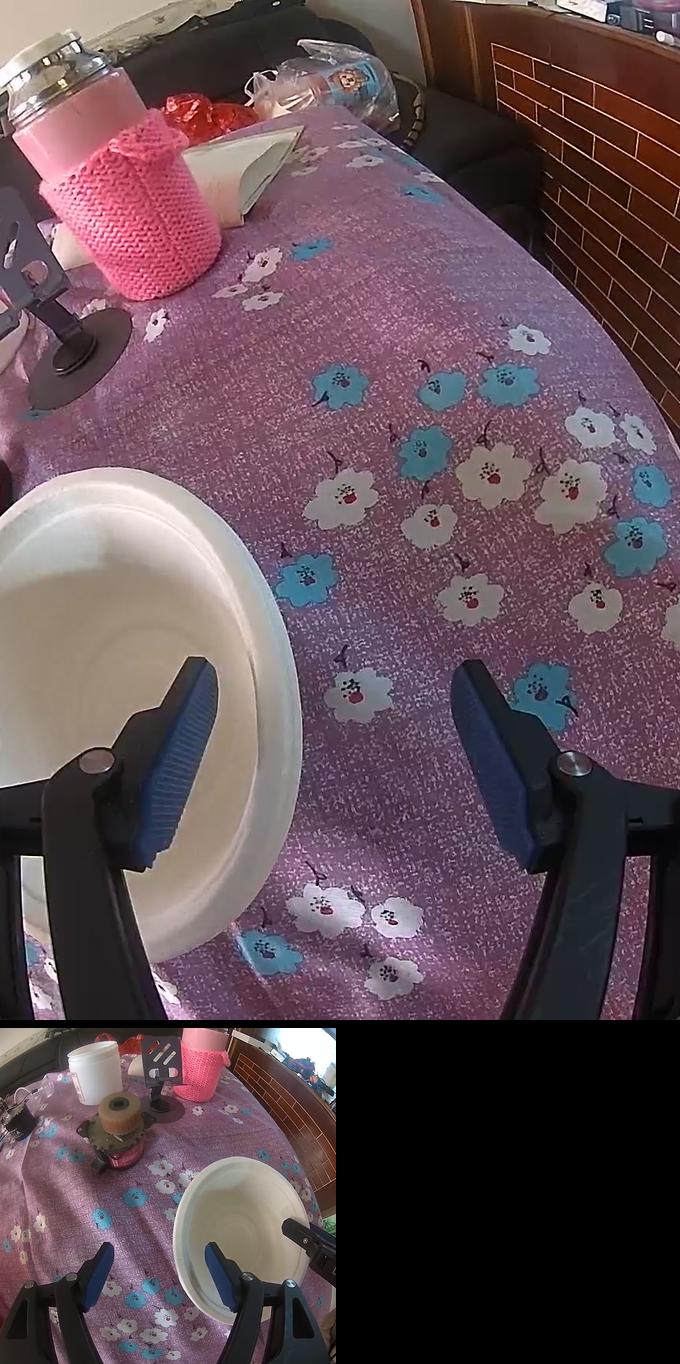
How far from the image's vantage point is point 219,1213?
0.159 metres

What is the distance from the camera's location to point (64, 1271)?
0.129 meters

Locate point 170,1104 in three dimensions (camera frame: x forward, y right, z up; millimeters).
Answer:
(237, 5, 153)

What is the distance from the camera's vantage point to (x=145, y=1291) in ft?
0.437

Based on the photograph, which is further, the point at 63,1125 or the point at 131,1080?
the point at 131,1080

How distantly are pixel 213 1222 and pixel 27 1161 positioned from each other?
27.3 centimetres

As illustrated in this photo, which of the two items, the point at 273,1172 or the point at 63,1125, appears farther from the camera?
the point at 63,1125

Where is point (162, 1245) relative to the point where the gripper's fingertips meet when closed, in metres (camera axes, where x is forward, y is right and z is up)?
(0.025, 0.002, -0.010)

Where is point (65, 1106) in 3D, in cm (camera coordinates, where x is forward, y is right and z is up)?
(21.8, -18.9, 17.2)

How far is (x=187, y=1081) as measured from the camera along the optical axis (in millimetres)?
207

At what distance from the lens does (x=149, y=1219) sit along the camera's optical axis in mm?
162

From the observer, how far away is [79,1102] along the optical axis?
223 mm

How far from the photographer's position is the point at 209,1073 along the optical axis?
186mm

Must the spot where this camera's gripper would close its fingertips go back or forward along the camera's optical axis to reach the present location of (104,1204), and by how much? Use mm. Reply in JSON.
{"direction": "forward", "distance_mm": 30}

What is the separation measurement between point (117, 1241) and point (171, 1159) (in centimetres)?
11.3

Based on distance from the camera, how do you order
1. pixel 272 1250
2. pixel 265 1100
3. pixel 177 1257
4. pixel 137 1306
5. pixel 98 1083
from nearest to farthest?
1. pixel 177 1257
2. pixel 137 1306
3. pixel 272 1250
4. pixel 98 1083
5. pixel 265 1100

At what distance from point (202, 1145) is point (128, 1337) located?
0.251 meters

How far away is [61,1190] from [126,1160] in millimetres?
89

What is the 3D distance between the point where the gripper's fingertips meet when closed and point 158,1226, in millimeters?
33

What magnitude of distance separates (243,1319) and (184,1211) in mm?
83

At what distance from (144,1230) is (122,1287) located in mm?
63

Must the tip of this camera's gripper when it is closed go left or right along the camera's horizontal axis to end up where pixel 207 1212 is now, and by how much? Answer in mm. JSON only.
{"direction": "right", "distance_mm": 43}

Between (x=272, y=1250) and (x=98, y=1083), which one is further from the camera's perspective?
(x=98, y=1083)

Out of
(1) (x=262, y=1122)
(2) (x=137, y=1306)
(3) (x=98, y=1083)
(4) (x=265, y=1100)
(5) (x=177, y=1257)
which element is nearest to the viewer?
(5) (x=177, y=1257)

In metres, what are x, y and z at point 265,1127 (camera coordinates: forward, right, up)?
(0.237, 0.184, 0.130)

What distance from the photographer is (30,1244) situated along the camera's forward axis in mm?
131

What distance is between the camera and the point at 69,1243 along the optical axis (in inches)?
5.55
